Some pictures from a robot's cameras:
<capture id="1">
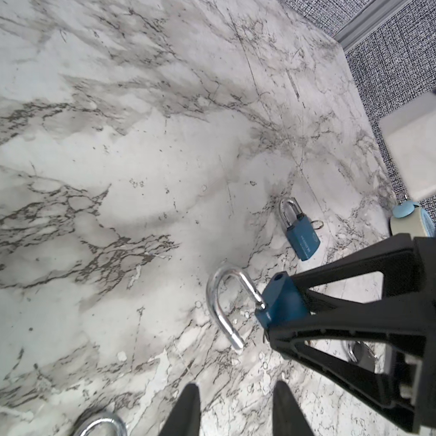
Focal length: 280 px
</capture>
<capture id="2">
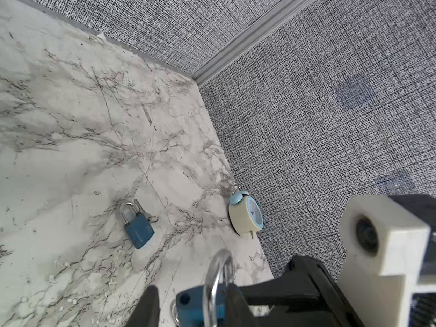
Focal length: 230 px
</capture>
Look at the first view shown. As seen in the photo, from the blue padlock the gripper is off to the left.
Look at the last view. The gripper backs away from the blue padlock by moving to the right.
